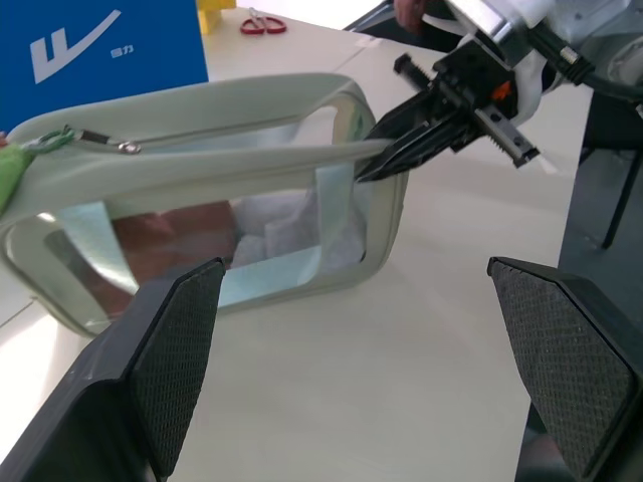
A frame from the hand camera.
The front-to-back separation from the surface at 149,309 back to the surface at 77,268 is 0.174 m.
In this image, the depth of the surface at 537,402 is roughly 0.080 m.
The picture puts the surface at 66,53 at a depth of 0.415 m.
Comparing the surface at 371,55 and the surface at 285,114, the smaller distance from the camera belongs to the surface at 285,114.
Relative to the camera, the surface at 145,331 sits at a depth of 0.063 m.
From the surface at 149,309 to the surface at 77,268 it is 0.211 m.
Straight-line distance, the surface at 537,402 to the surface at 66,53: 0.514 m.
The 3D distance between the surface at 371,55 and the surface at 285,114 comes to 0.511 m.
